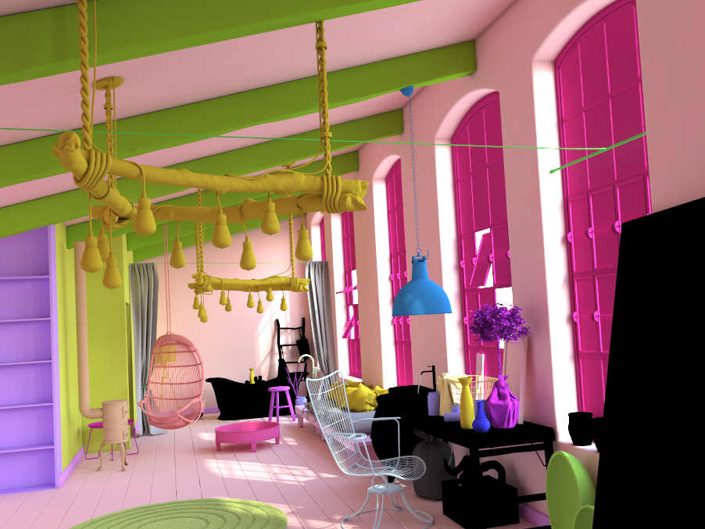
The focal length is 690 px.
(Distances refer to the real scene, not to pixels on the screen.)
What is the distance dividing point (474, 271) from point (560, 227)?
165 cm

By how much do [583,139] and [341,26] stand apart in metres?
1.91

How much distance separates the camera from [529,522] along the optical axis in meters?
5.44

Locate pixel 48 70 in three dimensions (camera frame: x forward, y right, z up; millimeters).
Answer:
(3440, -1481, 946)

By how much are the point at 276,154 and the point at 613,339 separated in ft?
15.3

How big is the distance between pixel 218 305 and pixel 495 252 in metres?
8.24

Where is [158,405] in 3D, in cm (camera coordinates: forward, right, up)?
(1315, -367, -266)

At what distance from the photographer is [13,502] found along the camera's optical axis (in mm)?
7147

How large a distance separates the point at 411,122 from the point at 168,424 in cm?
512

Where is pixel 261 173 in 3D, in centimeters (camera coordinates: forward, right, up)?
(956, -125, 125)

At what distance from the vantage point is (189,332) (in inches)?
528

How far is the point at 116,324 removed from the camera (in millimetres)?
10012

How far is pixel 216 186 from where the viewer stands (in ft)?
11.6

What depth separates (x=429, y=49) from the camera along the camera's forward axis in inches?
240

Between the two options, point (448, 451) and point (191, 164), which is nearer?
point (448, 451)

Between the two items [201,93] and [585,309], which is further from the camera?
[201,93]

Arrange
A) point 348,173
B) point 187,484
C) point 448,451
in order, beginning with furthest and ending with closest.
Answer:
point 348,173 → point 187,484 → point 448,451

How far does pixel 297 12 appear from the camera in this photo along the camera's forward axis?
3708 millimetres

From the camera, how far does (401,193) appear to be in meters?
8.99

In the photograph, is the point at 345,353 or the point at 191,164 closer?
the point at 191,164

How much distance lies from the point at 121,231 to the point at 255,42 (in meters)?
5.24

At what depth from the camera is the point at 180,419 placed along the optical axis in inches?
368

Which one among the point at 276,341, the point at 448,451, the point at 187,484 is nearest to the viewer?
the point at 448,451
